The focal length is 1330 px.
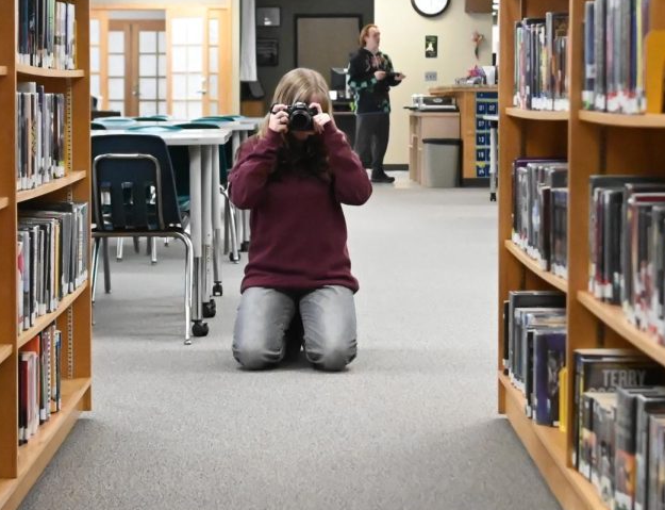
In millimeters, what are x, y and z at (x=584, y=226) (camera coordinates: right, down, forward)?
(522, -60, 2775)

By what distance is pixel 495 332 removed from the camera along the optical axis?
498cm

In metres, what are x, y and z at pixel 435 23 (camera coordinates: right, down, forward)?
(1.18, -2.65, 15.26)

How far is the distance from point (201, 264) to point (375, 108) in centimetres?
742

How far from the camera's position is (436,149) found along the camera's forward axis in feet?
41.2

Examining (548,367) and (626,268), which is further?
(548,367)

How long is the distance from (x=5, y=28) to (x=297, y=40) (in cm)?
1692

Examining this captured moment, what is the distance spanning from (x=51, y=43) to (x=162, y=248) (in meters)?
4.28

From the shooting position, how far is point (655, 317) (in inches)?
86.5

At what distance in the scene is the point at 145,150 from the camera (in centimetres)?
481

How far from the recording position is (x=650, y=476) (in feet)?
7.14

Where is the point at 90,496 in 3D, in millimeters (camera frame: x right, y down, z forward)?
(-530, 529, 2914)

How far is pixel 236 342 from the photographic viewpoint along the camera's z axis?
4.27 metres

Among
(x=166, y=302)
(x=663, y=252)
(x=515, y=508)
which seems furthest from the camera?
(x=166, y=302)

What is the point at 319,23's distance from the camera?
19399 millimetres

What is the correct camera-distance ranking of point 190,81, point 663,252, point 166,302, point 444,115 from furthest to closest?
point 190,81
point 444,115
point 166,302
point 663,252

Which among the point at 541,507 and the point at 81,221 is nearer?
the point at 541,507

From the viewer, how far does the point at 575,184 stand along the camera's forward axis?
2.74 metres

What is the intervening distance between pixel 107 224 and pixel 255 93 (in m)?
11.2

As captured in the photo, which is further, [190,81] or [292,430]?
[190,81]

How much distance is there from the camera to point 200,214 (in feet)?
16.7

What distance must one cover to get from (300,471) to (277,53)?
1662 centimetres

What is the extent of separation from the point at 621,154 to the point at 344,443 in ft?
3.60
